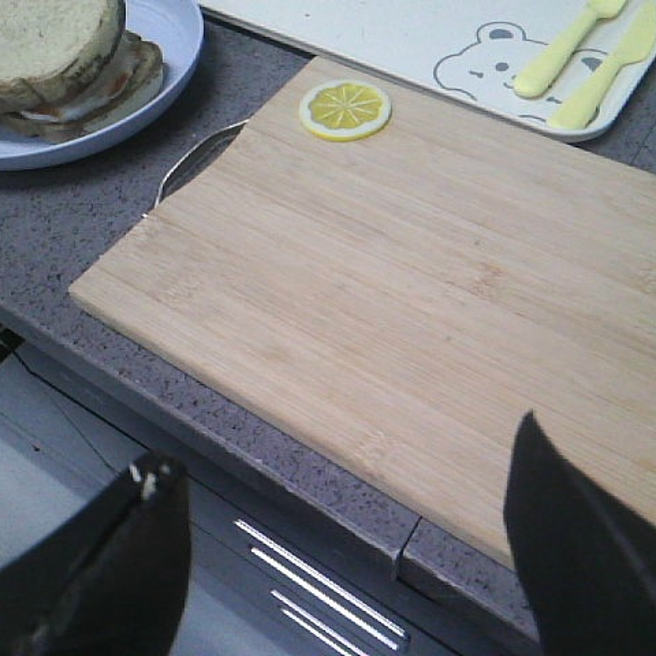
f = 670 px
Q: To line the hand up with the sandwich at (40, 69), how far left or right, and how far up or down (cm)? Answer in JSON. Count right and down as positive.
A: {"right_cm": -18, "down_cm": -6}
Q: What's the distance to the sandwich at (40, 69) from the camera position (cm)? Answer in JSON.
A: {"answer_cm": 40}
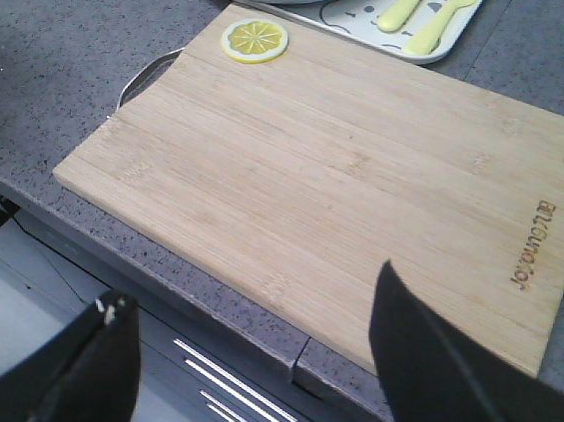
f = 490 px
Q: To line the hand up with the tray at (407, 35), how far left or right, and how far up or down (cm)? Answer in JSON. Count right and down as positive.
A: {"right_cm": 14, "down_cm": -4}
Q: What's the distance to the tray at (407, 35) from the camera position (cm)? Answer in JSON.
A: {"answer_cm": 45}
